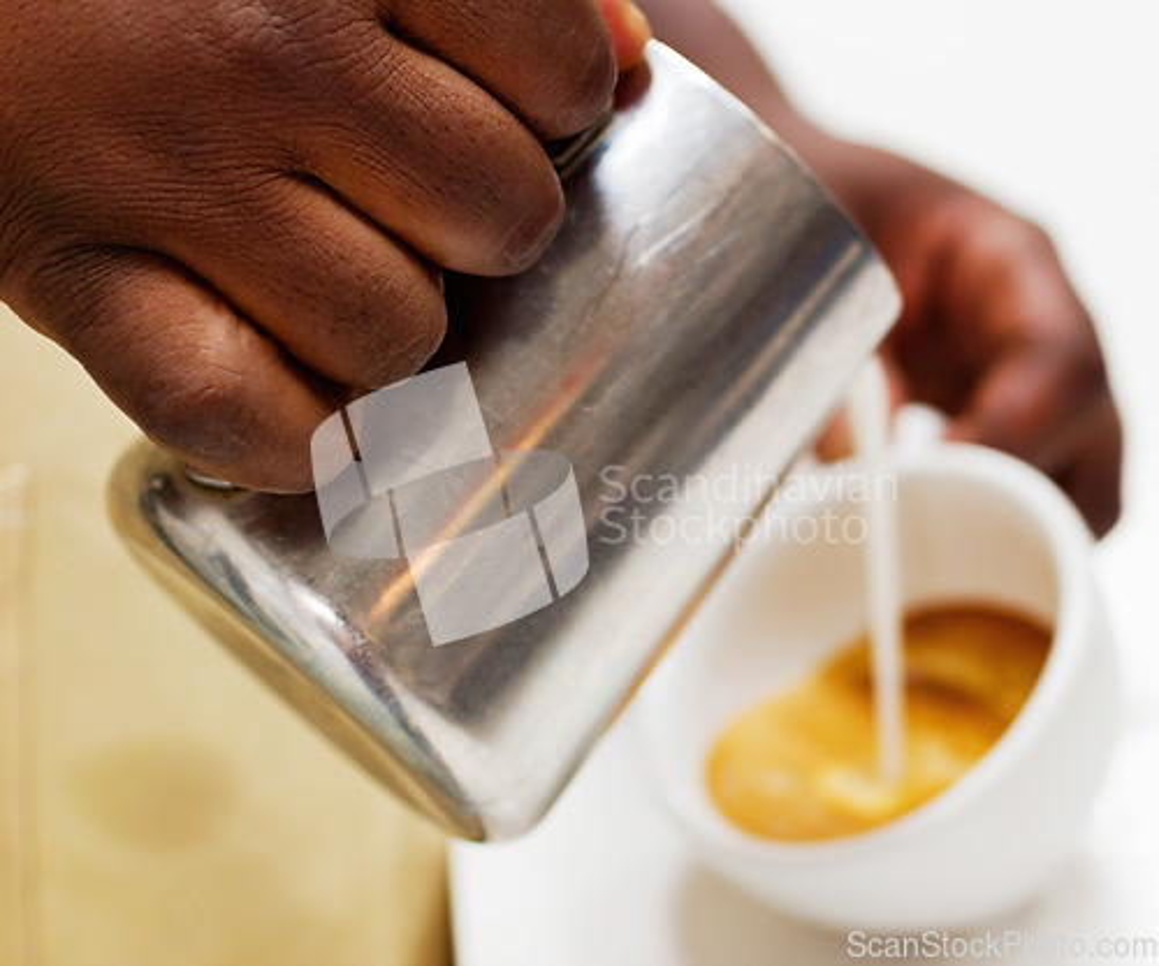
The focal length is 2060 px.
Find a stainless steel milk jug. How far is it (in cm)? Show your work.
Pixel: (620, 413)
Endpoints: (321, 726), (814, 184)
Span in pixels = √((814 − 321)² + (726 − 184)²) = 733 px
Physical span ≈ 9.8 cm
Distance = focal length × physical span ÷ span in pixels = 2060 × 9.8 ÷ 733 = 27.5 cm
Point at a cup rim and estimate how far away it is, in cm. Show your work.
Pixel: (1025, 721)
Endpoints: (761, 860), (1076, 513)
Span in pixels = √((1076 − 761)² + (860 − 513)²) = 469 px
Physical span ≈ 7.6 cm
Distance = focal length × physical span ÷ span in pixels = 2060 × 7.6 ÷ 469 = 33.4 cm
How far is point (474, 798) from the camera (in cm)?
27.3
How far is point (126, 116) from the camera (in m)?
0.24
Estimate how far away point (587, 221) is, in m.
0.28
